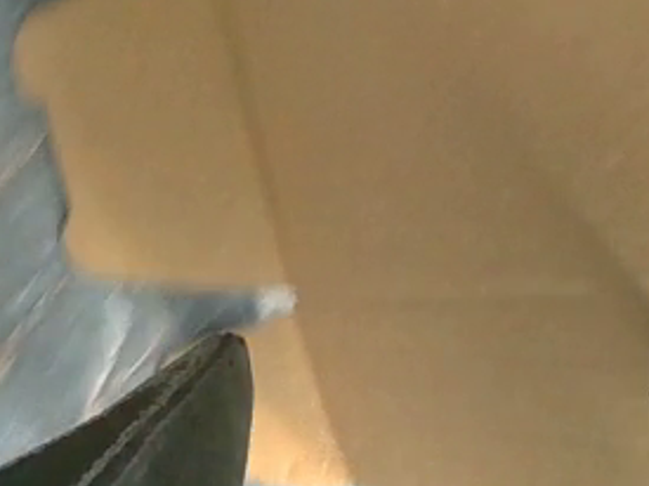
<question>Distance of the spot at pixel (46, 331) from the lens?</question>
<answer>23.9 cm</answer>
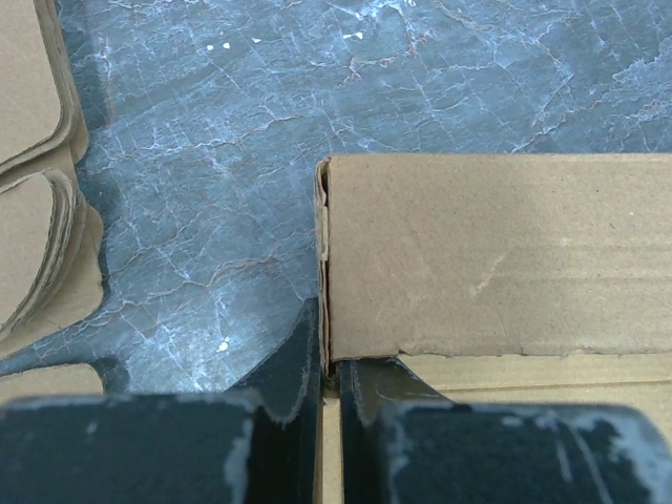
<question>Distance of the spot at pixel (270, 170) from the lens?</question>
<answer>19.7 cm</answer>
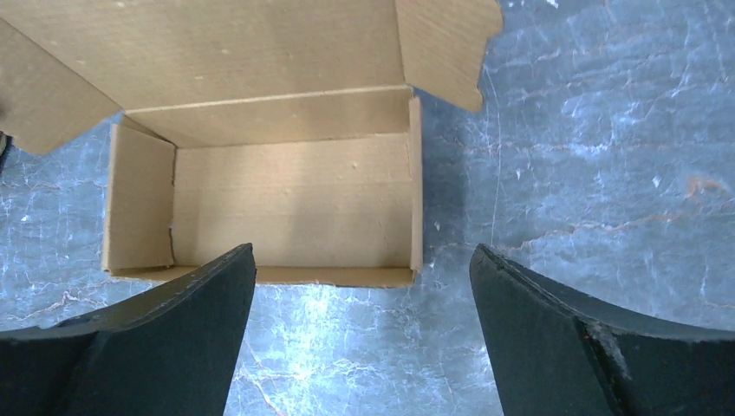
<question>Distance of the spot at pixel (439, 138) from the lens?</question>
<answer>23.9 cm</answer>
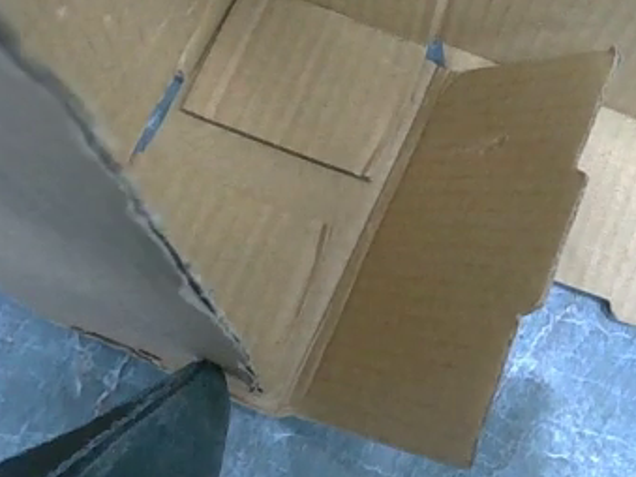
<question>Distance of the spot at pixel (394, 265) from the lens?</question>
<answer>17.6 cm</answer>
